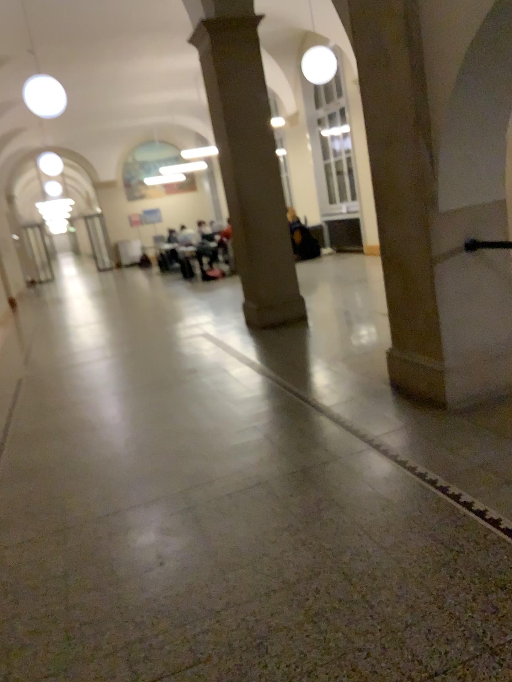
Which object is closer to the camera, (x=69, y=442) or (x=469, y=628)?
(x=469, y=628)

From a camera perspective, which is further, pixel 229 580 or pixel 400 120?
pixel 400 120

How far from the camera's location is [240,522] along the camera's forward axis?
2594 millimetres

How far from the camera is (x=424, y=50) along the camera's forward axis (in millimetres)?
2975

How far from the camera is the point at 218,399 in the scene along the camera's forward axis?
4328mm

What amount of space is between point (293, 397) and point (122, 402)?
146 centimetres

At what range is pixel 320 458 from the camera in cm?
309

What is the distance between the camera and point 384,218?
11.7 feet

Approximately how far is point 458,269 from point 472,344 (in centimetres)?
45

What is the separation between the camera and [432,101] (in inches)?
119

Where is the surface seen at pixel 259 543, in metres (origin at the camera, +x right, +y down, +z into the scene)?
(0.02, 0.88, 2.40)

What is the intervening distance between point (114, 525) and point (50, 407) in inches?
91.2

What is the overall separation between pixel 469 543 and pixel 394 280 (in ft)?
5.80

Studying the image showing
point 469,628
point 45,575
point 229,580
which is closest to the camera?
point 469,628

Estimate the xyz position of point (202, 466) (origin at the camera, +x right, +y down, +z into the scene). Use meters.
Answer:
(-0.30, 0.76, 3.26)

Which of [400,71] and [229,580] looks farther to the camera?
[400,71]

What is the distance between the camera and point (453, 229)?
10.8 ft

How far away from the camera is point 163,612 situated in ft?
6.84

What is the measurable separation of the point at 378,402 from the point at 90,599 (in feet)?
7.03

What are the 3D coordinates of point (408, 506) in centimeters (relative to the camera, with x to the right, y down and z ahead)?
(66, 74, 246)

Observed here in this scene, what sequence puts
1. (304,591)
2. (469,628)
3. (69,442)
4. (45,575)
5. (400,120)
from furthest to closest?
(69,442)
(400,120)
(45,575)
(304,591)
(469,628)

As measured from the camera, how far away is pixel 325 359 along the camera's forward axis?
479cm

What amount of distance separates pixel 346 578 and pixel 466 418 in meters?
1.51
